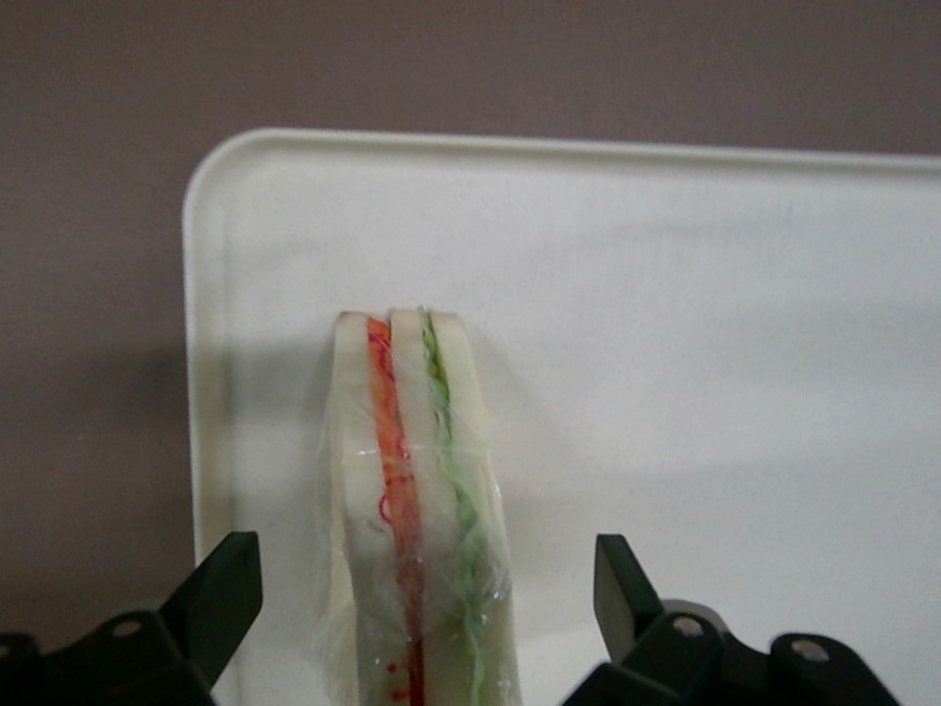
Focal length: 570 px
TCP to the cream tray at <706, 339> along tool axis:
3.0in.
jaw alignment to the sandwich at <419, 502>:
0.1in left, 0.7in up.
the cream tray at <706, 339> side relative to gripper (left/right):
Right.
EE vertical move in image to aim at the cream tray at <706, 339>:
Up.
